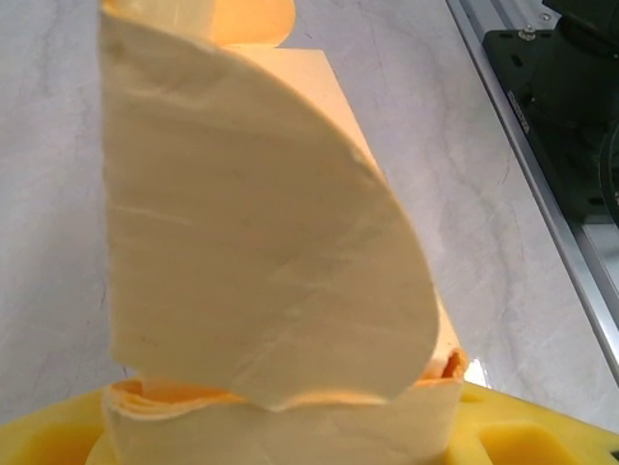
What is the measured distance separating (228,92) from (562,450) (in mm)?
59

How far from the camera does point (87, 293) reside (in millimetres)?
268

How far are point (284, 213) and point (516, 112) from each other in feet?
1.191

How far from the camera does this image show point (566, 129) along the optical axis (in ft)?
1.137

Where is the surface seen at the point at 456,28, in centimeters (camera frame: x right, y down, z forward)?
(13.0, -18.0, 43.9)

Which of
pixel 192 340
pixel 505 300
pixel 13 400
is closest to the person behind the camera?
pixel 192 340

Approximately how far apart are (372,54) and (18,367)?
1.104ft

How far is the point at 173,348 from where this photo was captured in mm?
57

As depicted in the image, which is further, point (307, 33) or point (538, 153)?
point (307, 33)

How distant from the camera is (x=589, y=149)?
0.338 metres

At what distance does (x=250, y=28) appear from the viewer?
0.533 ft

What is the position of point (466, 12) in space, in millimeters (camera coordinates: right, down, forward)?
(145, -204, 459)

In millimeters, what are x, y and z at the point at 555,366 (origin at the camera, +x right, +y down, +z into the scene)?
(123, 67, 257)

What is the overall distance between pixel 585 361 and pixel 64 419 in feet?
0.855

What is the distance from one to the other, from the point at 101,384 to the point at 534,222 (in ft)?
0.859

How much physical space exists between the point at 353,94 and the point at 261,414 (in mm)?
346

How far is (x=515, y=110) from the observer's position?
373 mm

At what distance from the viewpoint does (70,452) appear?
0.216 feet

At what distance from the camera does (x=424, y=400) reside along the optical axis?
60 millimetres

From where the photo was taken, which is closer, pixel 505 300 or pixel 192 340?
pixel 192 340

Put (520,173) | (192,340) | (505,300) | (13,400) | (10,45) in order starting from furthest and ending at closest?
(10,45) > (520,173) > (505,300) > (13,400) > (192,340)

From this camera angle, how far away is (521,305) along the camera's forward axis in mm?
278
